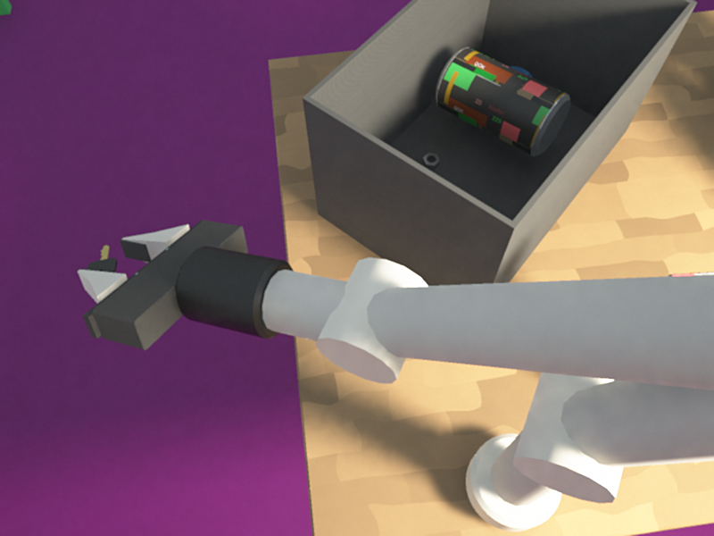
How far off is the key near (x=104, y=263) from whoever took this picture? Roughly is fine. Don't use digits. Forty-seven centimetres
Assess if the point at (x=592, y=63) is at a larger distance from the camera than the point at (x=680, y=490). Yes
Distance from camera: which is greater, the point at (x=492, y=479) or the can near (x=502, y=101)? The can near (x=502, y=101)
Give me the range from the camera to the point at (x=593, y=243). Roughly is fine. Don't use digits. Sixty-two centimetres
